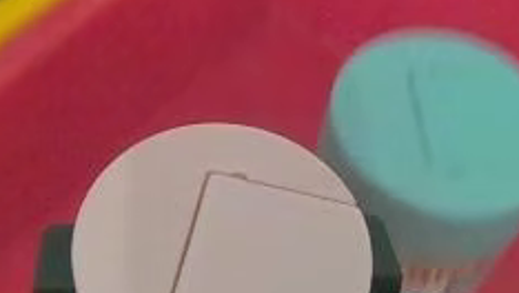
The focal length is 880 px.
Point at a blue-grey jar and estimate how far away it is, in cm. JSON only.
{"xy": [442, 136], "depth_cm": 18.0}
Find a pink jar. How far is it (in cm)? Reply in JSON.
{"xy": [231, 227], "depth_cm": 15.1}
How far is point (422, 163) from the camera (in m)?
0.18
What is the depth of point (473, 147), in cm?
17.8
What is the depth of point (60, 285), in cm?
15.3
